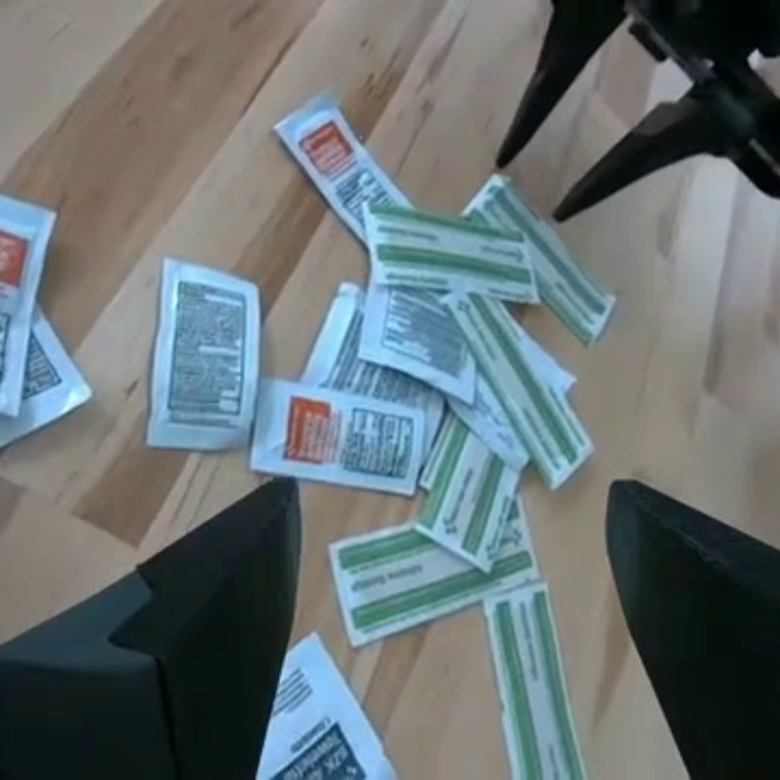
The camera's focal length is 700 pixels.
Prompt: how do i move the hand so it points straight at the green-and-white strip packet at <536, 707>, left/right and up/down
Roughly is fine.
Response: Right by 0.04 m, then down by 0.15 m.

Prompt: Approach-axis distance from fingertips to the green-and-white strip packet at <536, 707>, please. Roughly is fine.
Response: Approx. 0.11 m.

